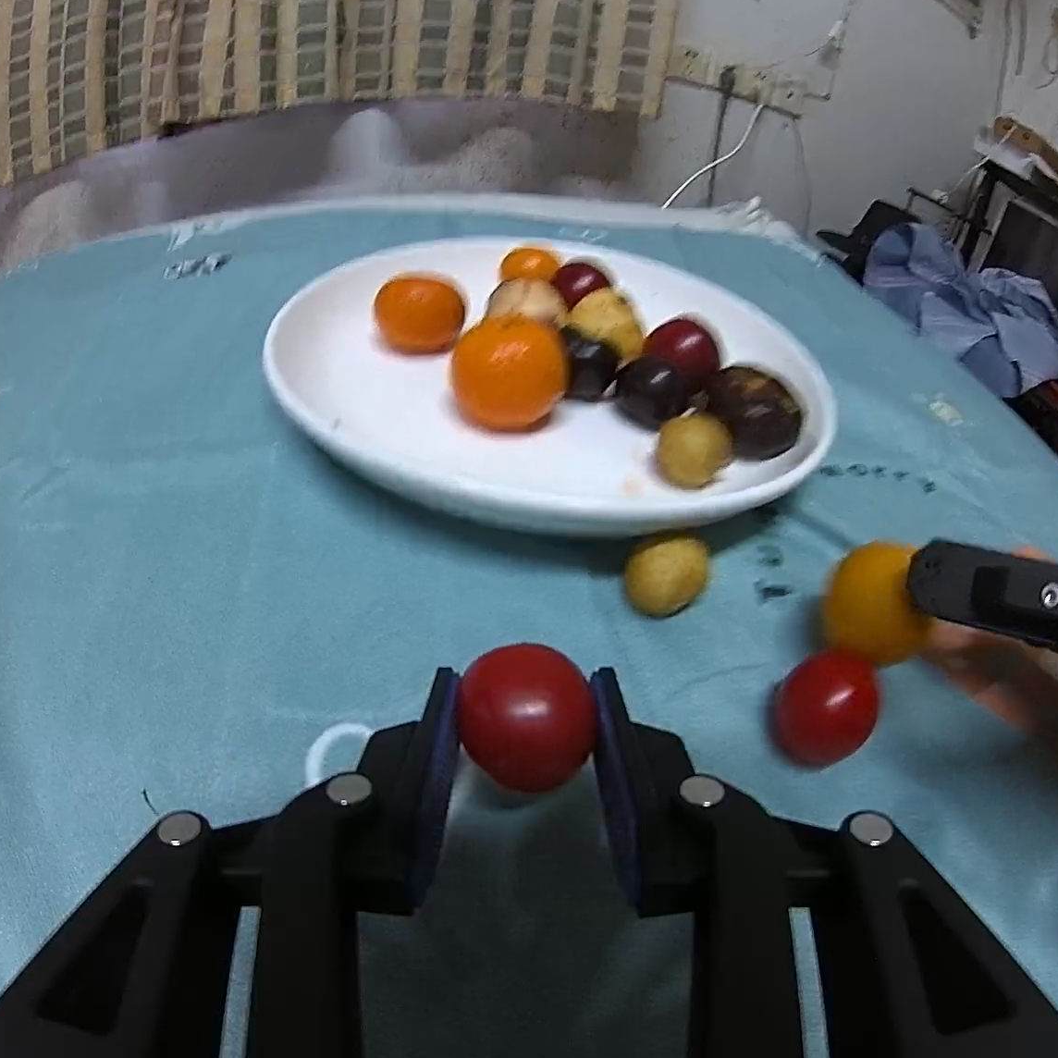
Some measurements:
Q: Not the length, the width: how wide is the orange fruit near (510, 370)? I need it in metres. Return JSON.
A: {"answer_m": 0.04}
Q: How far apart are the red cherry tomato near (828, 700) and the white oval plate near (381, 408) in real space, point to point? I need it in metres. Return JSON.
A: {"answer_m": 0.20}
